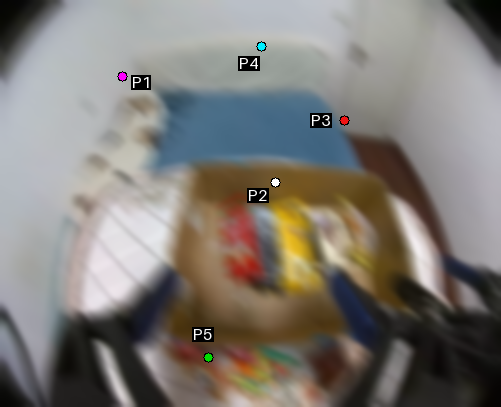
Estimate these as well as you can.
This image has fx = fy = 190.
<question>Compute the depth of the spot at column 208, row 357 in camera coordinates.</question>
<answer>21.6 cm</answer>
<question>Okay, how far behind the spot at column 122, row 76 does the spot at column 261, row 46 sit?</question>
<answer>16.6 cm</answer>
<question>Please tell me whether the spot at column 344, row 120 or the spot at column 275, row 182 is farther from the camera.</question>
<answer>The spot at column 344, row 120</answer>
